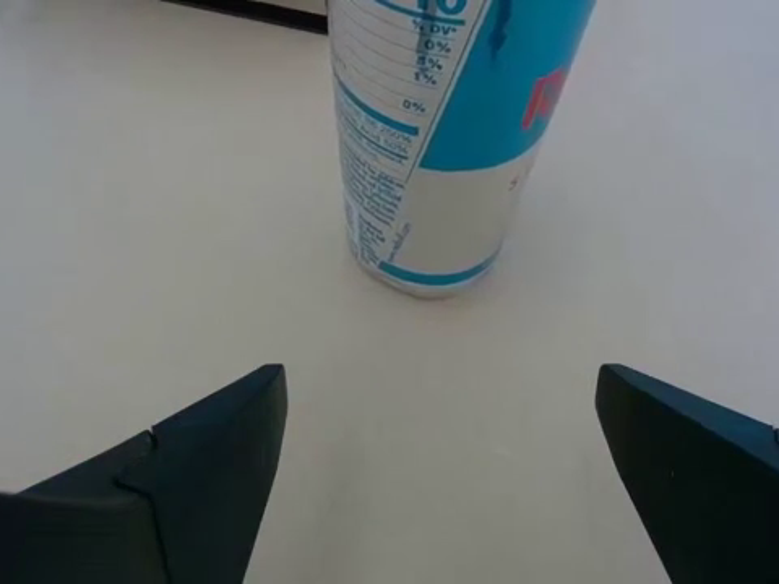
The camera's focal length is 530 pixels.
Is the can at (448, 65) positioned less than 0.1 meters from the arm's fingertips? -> Yes.
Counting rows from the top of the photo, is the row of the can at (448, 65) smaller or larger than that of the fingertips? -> Smaller.
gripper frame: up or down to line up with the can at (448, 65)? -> Up.
